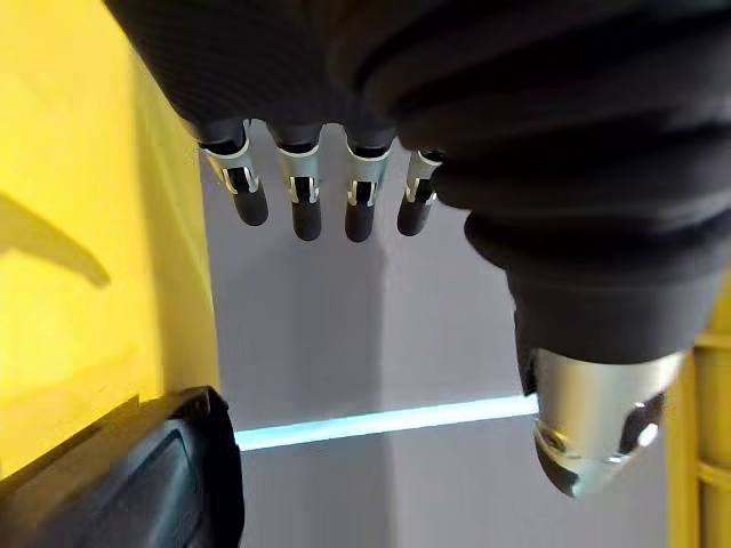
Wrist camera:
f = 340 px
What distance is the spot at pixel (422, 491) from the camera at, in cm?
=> Roughly 65cm from the viewpoint.
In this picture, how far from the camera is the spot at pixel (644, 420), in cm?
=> It's roughly 10cm from the lens.
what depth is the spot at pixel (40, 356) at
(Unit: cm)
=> Roughly 12cm from the viewpoint.
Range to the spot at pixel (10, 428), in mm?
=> Estimated at 102mm.
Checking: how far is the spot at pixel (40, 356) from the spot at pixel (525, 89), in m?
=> Close to 0.16m.
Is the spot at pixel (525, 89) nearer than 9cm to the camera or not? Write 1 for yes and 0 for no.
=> 1
